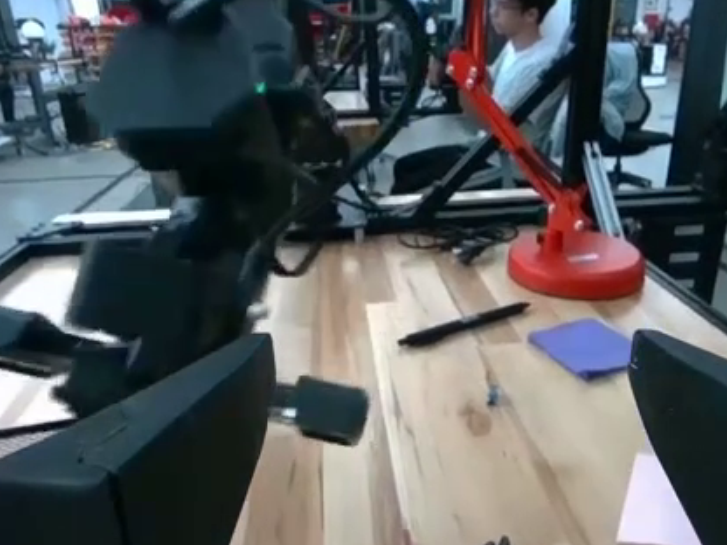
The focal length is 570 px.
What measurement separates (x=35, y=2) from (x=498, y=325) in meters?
5.405

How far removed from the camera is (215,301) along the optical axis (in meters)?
0.252

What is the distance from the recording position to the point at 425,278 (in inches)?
25.01

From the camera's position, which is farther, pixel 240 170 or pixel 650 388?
pixel 240 170

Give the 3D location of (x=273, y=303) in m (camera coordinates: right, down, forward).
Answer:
(-0.092, 0.031, 0.599)

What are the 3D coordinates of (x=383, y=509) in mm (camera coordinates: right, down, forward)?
(13, 139, 336)

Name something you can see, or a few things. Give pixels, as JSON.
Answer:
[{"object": "seated person", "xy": [521, 48]}]

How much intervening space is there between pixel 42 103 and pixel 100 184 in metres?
1.392

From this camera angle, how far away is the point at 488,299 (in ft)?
1.907

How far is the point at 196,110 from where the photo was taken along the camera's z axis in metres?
0.216

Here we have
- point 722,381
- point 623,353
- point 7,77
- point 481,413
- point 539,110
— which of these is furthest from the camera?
point 7,77

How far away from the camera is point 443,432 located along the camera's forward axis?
394 mm

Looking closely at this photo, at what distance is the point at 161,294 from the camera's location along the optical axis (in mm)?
248

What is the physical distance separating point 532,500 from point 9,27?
568.0 cm

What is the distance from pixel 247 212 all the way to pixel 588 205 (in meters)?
0.595

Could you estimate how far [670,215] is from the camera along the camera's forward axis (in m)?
0.798

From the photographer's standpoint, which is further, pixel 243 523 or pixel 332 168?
pixel 243 523

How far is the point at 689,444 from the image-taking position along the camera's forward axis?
0.085 meters
